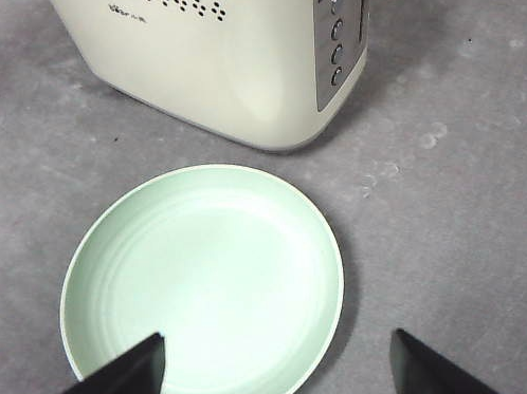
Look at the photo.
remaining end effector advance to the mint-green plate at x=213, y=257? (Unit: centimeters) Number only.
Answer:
23
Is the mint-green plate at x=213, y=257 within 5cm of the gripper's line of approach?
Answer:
no
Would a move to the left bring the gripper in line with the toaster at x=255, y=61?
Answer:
yes
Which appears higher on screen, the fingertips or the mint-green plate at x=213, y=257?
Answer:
the mint-green plate at x=213, y=257
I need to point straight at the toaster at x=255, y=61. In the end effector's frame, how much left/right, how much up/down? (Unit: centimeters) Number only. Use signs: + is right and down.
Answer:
-1, -6
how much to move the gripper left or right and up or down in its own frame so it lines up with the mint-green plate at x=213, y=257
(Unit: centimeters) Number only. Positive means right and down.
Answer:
-5, 8
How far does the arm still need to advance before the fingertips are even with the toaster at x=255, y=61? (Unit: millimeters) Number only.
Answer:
222
